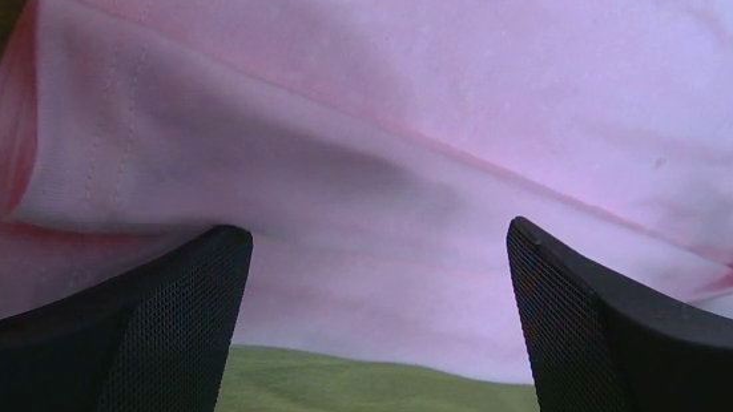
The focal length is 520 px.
Input: how far left or right do the fingers have to go to be in line with the folded hem at 367,146
Use cm. Format: JSON Use signs: + is right.
Output: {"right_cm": -0.3}
Input: What's the remaining forward stroke to the folded hem at 367,146 in cm? Format: JSON
Output: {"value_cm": 3.4}
